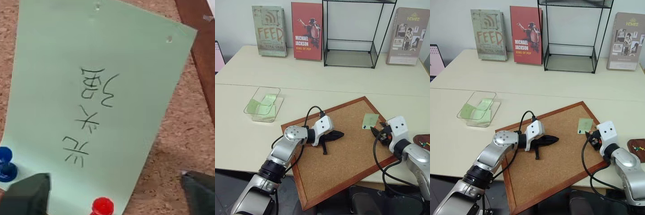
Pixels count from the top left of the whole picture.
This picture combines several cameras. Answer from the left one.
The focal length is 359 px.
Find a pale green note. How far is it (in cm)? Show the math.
Location: (98, 107)
Endpoints: (9, 84), (155, 138)
Span in pixels = √((155 − 9)² + (138 − 84)²) = 156 px
Physical span ≈ 4.9 cm
Depth = focal length × physical span ÷ span in pixels = 359 × 4.9 ÷ 156 = 11.3 cm
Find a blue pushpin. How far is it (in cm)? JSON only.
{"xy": [4, 163], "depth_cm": 11.6}
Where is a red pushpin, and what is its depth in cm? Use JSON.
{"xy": [102, 212], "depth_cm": 10.6}
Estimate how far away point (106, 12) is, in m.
0.095
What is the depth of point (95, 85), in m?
0.107
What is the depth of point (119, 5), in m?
0.092
